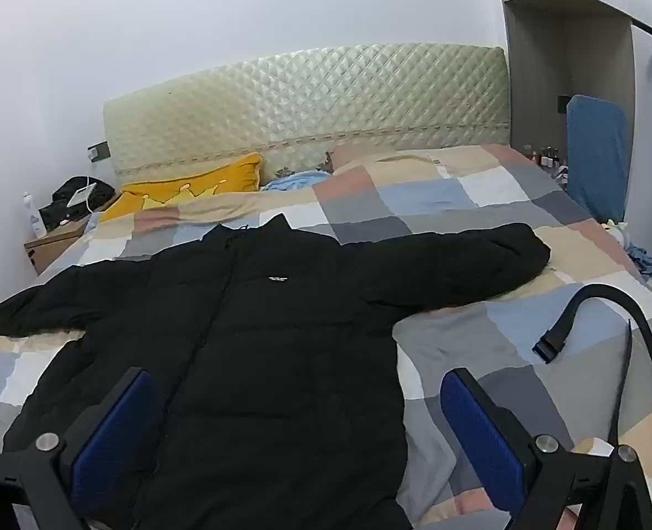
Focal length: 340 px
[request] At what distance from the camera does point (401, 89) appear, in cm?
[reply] about 115.8cm
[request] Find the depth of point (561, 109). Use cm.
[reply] about 117.2cm
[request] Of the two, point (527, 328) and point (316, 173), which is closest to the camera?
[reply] point (527, 328)
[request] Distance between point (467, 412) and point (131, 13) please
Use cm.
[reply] about 172.7cm
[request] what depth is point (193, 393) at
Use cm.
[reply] about 38.4cm
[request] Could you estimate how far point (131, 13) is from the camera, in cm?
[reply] about 100.7cm
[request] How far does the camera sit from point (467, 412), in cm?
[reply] about 8.8cm
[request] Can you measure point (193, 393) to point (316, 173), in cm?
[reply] about 97.2cm
